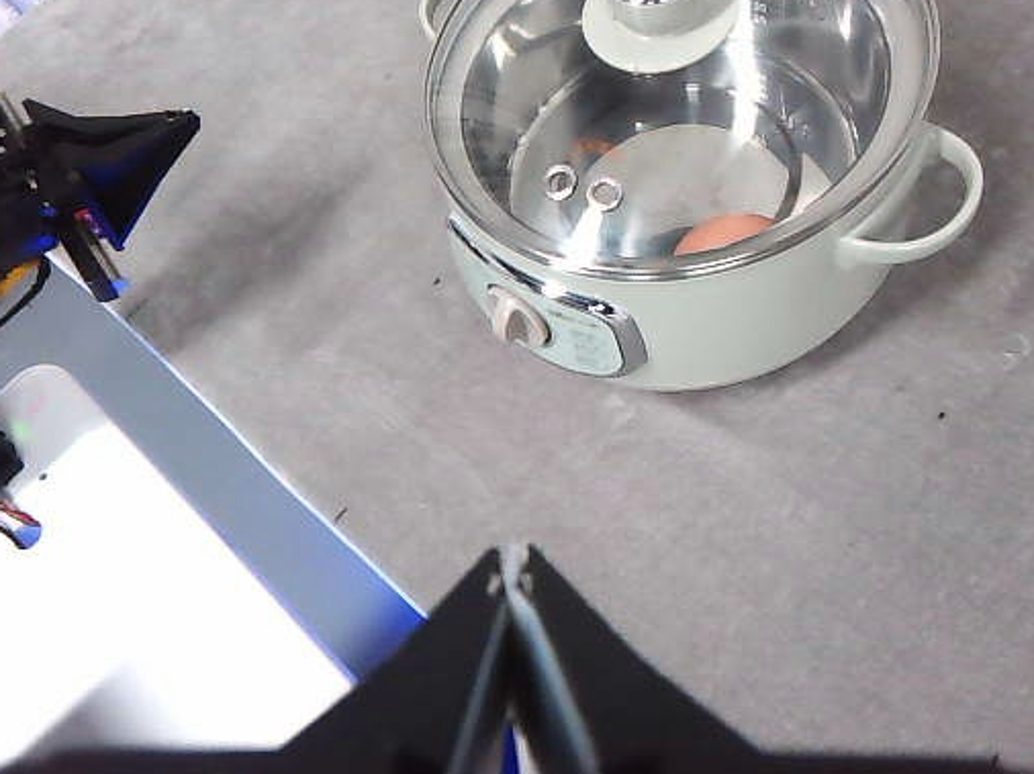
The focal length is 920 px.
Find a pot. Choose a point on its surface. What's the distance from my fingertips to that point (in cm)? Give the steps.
Where the fingertips would meet: pixel (512, 570), depth ≈ 13.4 cm
Pot: pixel (701, 297), depth ≈ 40.5 cm
Forward = object depth − fingertip depth = 40.5 − 13.4 = 27.1 cm
Right of the fingertips ≈ 8.3 cm
Down from the fingertips ≈ -6.8 cm
Total distance = √(forward² + right² + down²) = √(27.1² + 8.3² + (-6.8)²) = 29.1 cm
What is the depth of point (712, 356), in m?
0.452
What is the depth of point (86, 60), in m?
0.742
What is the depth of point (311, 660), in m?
0.496
